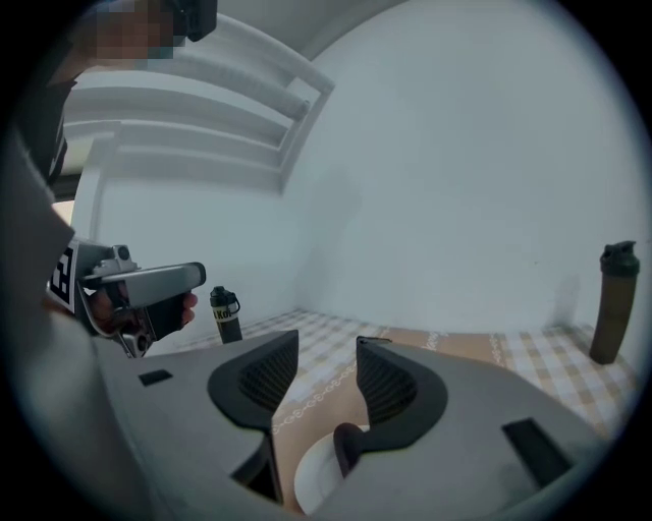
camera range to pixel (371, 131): 45.8 cm
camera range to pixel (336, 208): 60.6 cm
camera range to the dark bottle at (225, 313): 43.3 cm
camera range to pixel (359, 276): 56.6 cm
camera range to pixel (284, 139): 80.7 cm
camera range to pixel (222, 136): 63.0 cm
